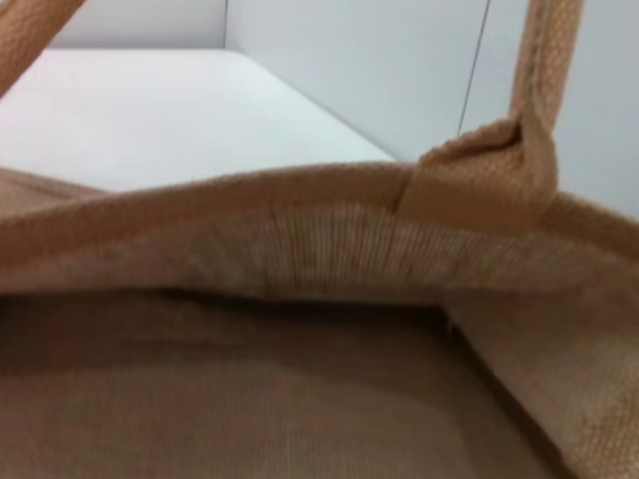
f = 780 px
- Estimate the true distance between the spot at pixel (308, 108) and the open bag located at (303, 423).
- 415 millimeters.
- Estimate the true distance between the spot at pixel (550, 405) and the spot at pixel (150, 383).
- 157 millimeters.
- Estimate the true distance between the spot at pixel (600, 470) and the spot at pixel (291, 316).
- 162 millimeters.
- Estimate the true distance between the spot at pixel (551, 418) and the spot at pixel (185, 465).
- 133 millimeters.
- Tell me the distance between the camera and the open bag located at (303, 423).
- 312 millimeters.
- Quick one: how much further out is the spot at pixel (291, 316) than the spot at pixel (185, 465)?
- 88 millimeters.
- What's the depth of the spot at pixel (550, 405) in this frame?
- 284 millimeters.
